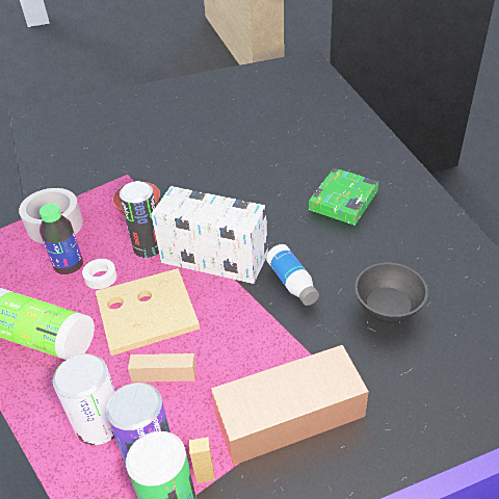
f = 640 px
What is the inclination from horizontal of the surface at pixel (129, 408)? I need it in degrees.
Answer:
0
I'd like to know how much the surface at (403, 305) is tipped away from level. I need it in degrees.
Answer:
0
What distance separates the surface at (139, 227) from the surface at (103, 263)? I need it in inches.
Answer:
3.6
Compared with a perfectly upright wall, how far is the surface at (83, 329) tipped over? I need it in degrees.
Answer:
0
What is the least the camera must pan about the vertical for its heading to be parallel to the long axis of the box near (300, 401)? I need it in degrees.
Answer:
74
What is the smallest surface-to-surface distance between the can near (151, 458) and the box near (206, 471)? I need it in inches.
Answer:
0.3
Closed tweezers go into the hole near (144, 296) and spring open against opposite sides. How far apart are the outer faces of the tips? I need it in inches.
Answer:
0.9
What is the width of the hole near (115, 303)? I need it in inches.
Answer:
1.0
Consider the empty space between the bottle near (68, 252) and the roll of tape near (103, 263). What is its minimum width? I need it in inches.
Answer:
0.8
